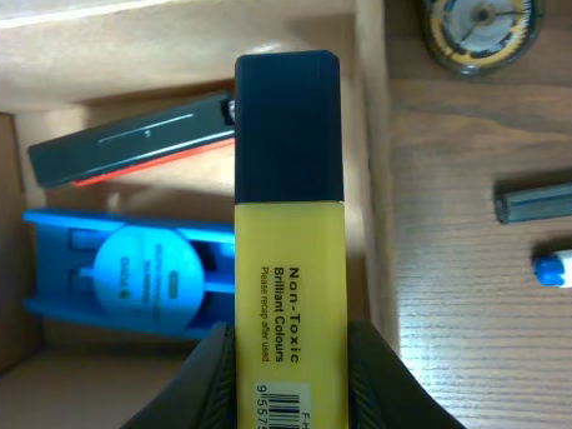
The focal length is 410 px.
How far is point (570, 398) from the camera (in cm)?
19.5
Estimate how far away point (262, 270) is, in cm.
8.2
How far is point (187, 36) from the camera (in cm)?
12.7
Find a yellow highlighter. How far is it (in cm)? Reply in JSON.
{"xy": [291, 318], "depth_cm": 8.1}
